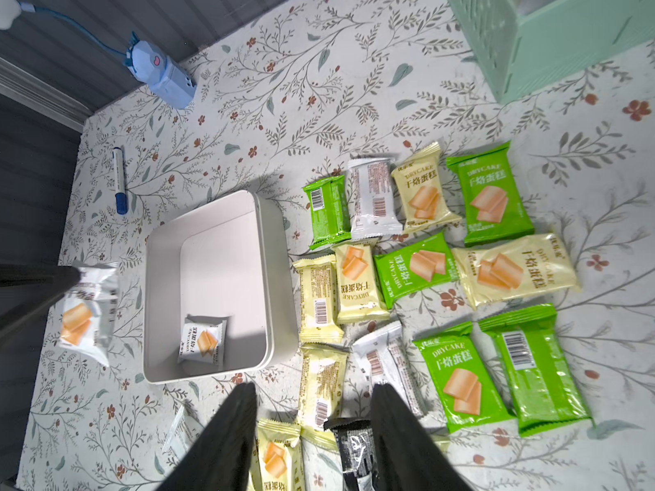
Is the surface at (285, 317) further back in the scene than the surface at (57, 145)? No
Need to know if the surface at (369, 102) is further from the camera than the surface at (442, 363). Yes
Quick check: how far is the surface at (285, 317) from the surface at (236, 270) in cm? roughly 11.1cm
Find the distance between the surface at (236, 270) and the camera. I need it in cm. Around 37.0cm.
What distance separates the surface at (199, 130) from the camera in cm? Maybe 46.8cm.
